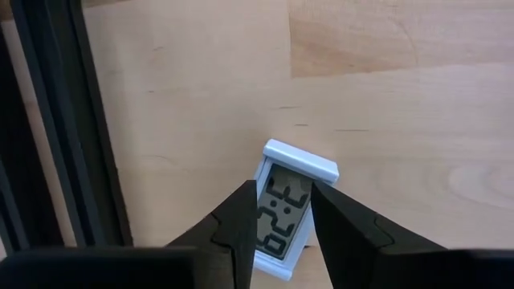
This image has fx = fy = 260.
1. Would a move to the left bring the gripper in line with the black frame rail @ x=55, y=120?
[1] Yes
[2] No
1
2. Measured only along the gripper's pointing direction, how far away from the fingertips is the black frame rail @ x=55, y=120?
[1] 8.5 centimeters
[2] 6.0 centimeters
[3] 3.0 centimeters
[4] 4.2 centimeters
3
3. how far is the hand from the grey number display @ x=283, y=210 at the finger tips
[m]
0.012 meters
